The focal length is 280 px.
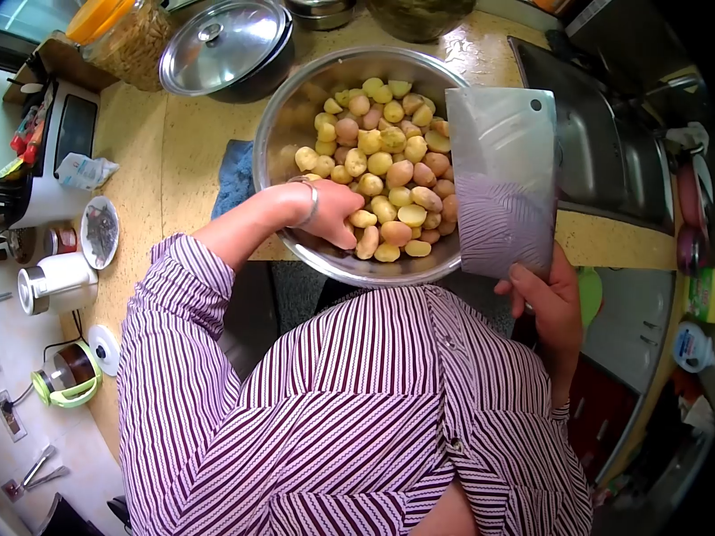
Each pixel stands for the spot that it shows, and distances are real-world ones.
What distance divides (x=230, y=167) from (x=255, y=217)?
225mm

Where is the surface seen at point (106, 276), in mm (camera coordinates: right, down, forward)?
(-604, 19, 459)

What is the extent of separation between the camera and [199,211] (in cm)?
44.4

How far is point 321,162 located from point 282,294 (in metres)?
0.93

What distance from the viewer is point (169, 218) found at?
1.459 feet

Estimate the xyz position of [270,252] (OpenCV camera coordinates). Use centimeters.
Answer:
(-14.7, -2.7, 45.2)

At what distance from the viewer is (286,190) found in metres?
0.28

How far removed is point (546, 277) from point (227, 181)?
48.7 cm

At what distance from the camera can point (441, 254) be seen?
0.39m

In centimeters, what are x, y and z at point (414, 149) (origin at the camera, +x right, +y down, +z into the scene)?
(8.2, -16.5, 35.7)

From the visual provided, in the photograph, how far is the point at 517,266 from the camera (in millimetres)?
243

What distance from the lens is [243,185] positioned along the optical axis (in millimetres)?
412

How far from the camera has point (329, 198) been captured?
1.010 ft

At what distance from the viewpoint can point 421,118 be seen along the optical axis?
35.4 centimetres

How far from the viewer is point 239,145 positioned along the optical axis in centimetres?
42.4

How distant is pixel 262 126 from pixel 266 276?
89.4 centimetres
